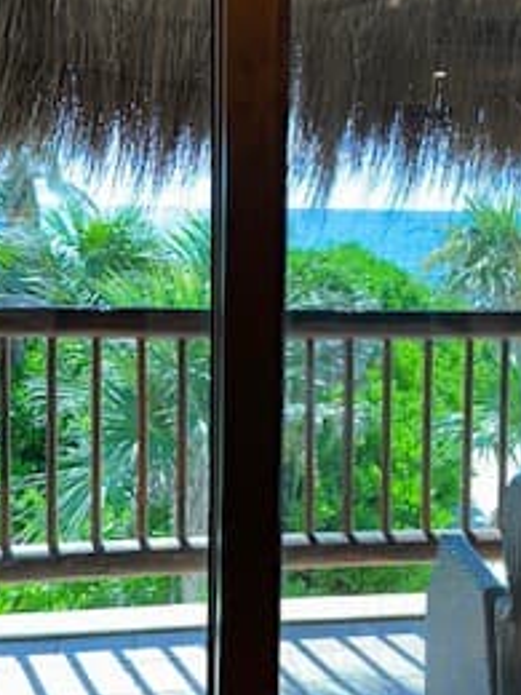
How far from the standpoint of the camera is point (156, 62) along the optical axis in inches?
64.7

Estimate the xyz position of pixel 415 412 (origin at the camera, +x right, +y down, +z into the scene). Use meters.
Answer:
(0.25, 0.10, 1.78)

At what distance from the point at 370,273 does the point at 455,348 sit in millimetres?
191

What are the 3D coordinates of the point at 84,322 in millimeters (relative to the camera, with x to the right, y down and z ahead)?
(-261, -39, 1713)

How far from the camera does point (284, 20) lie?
1540 millimetres

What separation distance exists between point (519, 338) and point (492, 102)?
0.37 m

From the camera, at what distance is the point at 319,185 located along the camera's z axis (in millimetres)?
1671

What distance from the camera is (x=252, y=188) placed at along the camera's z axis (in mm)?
1564

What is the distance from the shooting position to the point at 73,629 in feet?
6.07

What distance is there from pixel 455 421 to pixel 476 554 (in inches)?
8.9

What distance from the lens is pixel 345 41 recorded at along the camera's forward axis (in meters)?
1.66

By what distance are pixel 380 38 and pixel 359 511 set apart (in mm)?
727

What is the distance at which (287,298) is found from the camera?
5.50 feet

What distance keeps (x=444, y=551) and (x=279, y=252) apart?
0.58 metres

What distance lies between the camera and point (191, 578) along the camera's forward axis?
1.77 m

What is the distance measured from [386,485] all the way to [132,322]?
471 millimetres

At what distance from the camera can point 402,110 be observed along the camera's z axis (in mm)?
1692

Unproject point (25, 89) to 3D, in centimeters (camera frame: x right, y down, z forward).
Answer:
(-33, -37, 164)
